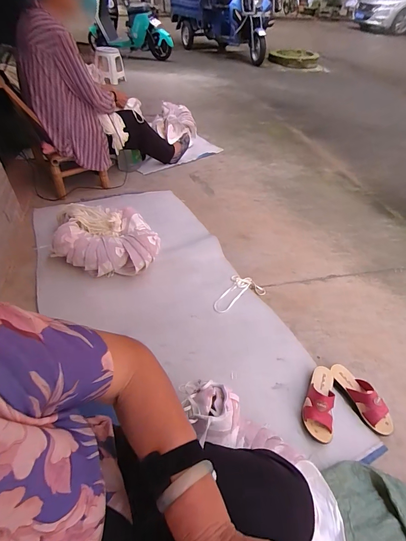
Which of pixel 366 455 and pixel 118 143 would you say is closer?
pixel 366 455

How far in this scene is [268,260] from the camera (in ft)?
4.708

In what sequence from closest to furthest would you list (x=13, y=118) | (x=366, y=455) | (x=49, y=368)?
(x=49, y=368)
(x=366, y=455)
(x=13, y=118)

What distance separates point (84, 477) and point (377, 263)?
160.2 centimetres

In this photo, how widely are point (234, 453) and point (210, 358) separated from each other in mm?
593

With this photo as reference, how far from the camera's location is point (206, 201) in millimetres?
1773

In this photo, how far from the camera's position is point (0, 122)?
5.128 ft

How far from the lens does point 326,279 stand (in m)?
1.395

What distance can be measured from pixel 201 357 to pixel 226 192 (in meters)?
1.150

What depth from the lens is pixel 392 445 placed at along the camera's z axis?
35.80 inches

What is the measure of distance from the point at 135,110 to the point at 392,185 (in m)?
1.774

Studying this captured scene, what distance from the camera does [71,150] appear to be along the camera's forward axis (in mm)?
1492

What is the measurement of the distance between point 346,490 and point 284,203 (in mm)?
1417

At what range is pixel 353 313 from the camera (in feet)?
4.124

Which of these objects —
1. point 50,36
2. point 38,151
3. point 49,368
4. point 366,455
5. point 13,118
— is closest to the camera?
point 49,368

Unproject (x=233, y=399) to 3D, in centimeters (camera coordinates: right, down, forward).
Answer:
(7.3, 31.0, 73.0)

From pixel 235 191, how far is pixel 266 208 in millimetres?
258

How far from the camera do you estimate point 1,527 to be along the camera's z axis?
0.674 feet

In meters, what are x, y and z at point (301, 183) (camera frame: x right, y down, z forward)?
(0.675, -0.594, 2.079)

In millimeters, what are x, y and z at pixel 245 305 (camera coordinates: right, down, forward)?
(170, 142, 1221)

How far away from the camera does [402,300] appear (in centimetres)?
134.8
